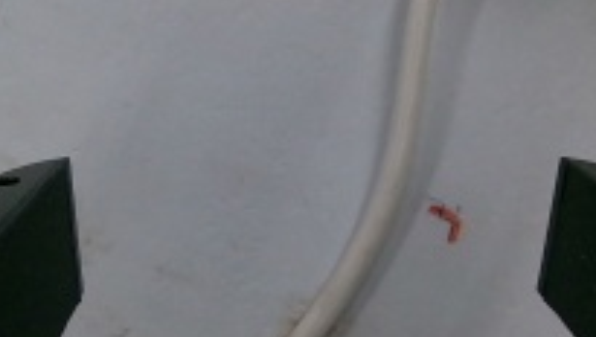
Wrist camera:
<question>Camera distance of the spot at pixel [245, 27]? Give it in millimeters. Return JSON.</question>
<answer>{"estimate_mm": 186}</answer>
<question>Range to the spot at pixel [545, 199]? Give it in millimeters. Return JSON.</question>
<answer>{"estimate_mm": 171}</answer>
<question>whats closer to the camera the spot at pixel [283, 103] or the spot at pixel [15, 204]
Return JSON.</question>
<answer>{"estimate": "spot at pixel [15, 204]"}</answer>
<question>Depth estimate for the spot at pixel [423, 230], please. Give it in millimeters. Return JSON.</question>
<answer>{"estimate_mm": 172}</answer>
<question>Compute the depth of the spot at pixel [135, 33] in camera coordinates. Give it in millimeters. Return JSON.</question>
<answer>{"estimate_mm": 189}</answer>
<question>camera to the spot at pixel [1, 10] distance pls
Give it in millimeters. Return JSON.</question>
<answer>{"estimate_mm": 195}</answer>
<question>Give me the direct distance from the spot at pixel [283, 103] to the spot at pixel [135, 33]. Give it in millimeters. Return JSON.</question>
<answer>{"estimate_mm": 51}</answer>
